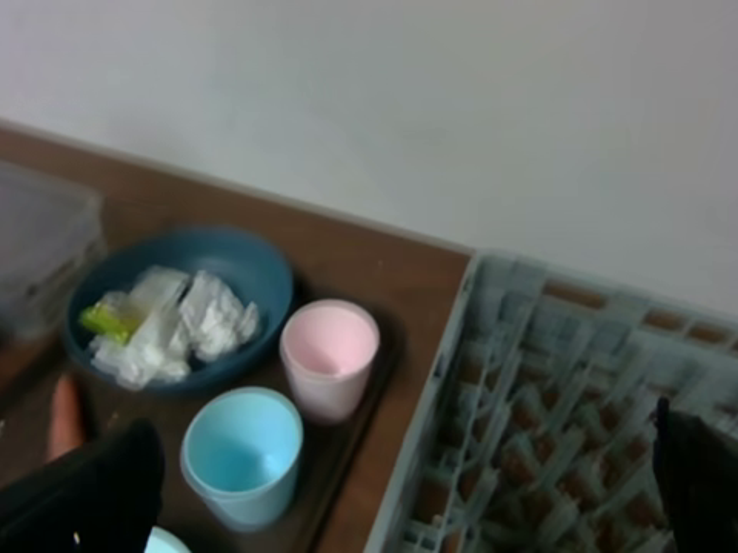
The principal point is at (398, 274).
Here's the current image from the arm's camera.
### Using the camera's axis convention (x right, y down, z forward), give the vector in mm that goes from the gripper's fingertips to the cup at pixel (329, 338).
(-58, 21, 335)

